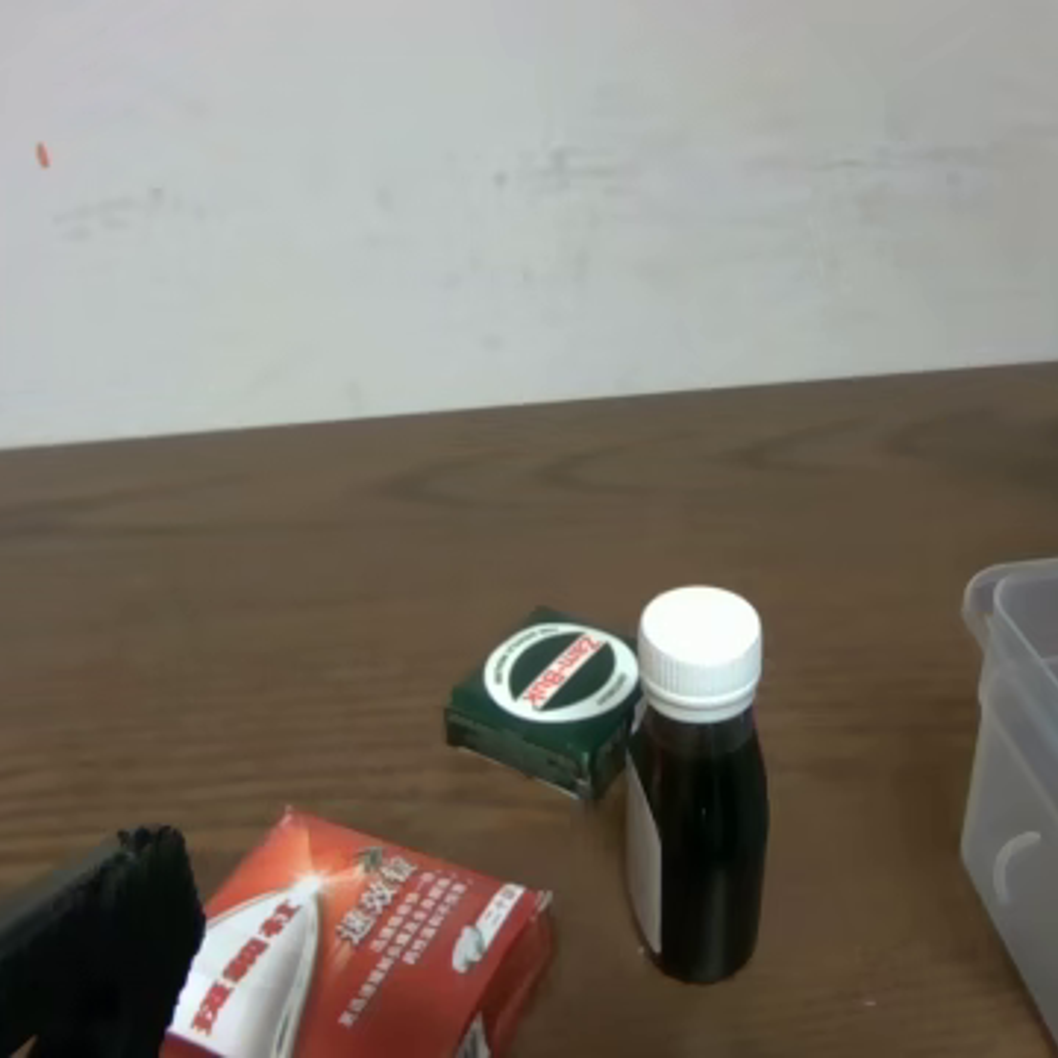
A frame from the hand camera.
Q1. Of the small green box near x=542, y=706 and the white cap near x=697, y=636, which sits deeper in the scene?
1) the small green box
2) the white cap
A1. 1) the small green box

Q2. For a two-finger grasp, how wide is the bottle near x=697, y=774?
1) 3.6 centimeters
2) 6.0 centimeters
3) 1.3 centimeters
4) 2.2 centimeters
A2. 1) 3.6 centimeters

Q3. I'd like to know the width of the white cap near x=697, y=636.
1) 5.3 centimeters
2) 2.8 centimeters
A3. 2) 2.8 centimeters

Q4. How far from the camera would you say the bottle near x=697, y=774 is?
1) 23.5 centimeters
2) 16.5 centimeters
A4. 1) 23.5 centimeters

